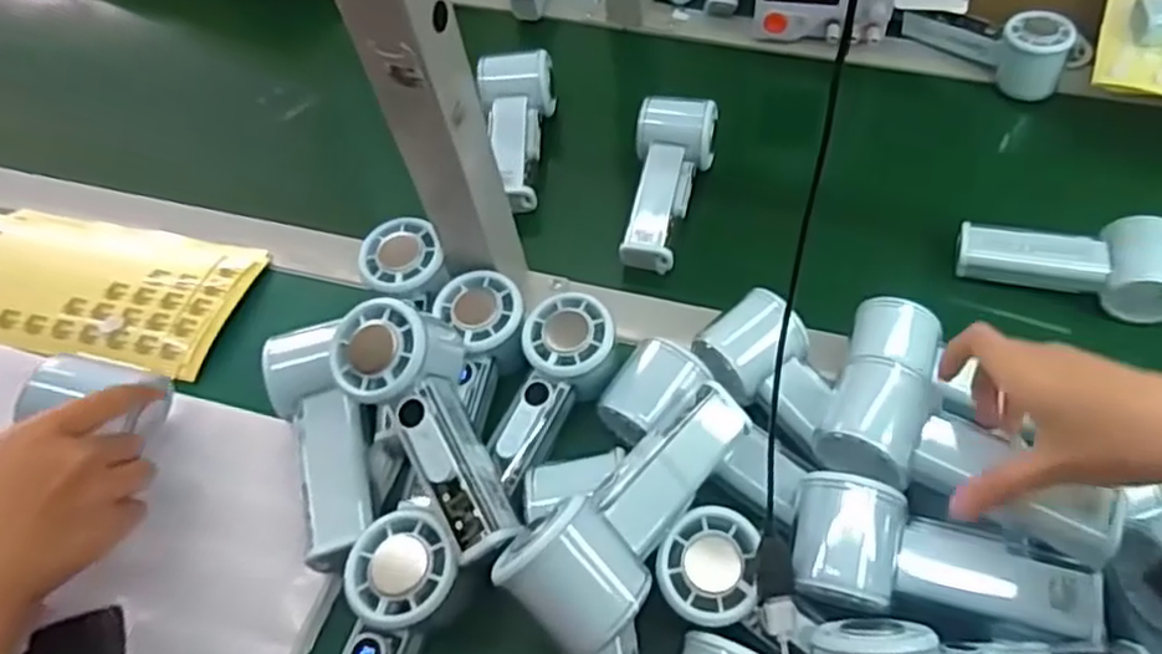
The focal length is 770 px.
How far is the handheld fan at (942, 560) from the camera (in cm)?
40.3
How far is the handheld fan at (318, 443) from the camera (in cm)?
47.2
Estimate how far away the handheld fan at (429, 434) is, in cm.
43.4
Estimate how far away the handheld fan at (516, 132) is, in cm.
63.6
